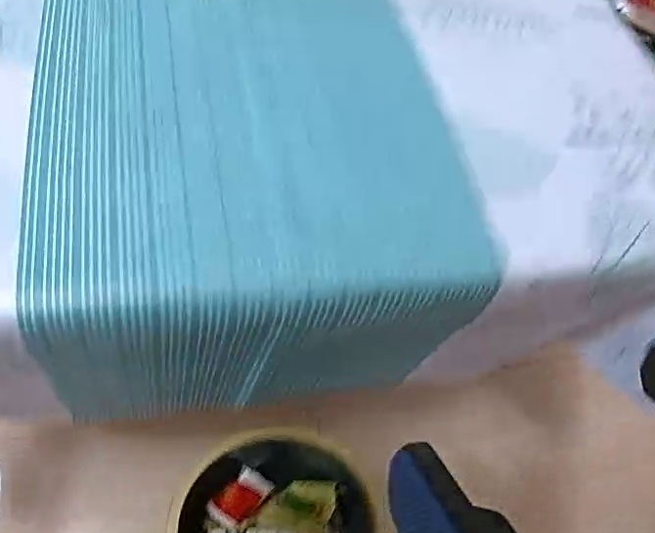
What depth would a depth sensor at the camera report for the point at 229,75? Round it. Say it as you would aloud. Answer: fourteen inches
What depth would a depth sensor at the camera report for the point at 72,17? Round it. Say it as you would aloud. Answer: fourteen inches
What depth would a depth sensor at the camera report for the point at 262,103? Round it. Say it as you would aloud. Answer: fourteen inches
What depth would a depth sensor at the camera report for the point at 5,148? Round it. Say it as you would aloud. Answer: eleven inches
What depth would a depth sensor at the camera report for the point at 78,183? Round it. Say it as you would aloud. Answer: eleven inches
What depth would a depth sensor at the camera report for the point at 490,318? Round it. Say it as you would aloud. Answer: fifteen inches
what depth is the point at 120,171 at
Round it. Say it as you would aloud. Answer: twelve inches
Calculate the distance from the point at 72,17 to the point at 78,183. Round it. Say it as you would aloud. Answer: six inches
